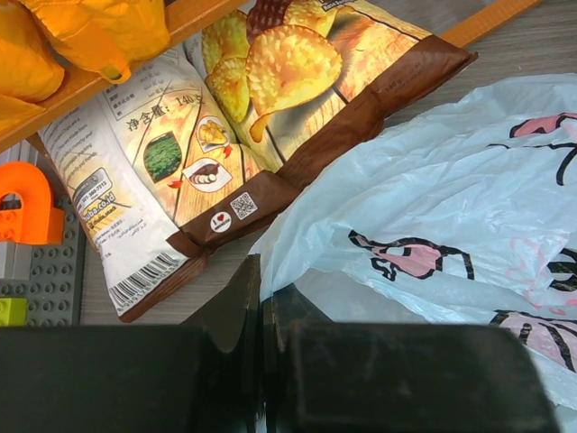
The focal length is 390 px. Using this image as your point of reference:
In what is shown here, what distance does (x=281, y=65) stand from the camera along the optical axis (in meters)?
0.281

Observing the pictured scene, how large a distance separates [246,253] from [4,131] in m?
0.198

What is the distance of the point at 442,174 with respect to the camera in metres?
0.168

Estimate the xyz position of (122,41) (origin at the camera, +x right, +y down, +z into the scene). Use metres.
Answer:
(-0.084, -0.088, 0.191)

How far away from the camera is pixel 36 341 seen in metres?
0.032

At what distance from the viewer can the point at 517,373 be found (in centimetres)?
3.3

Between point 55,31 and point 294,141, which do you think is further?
point 294,141

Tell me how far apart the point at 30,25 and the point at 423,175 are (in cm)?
20.9

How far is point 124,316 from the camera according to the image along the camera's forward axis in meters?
0.299

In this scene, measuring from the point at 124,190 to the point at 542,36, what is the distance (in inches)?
15.06

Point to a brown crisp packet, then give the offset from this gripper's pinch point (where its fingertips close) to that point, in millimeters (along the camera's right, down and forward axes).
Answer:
(283, 100), offset (7, -104, 137)

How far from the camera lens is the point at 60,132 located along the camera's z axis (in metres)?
0.269

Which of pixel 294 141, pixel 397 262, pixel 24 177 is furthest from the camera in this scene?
pixel 24 177

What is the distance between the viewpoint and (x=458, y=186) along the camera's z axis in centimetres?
16.8

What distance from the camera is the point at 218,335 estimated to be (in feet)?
0.245

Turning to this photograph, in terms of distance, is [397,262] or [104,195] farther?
[104,195]

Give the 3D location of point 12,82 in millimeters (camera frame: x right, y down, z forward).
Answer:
(-137, -66, 184)

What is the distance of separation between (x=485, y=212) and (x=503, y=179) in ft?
0.056
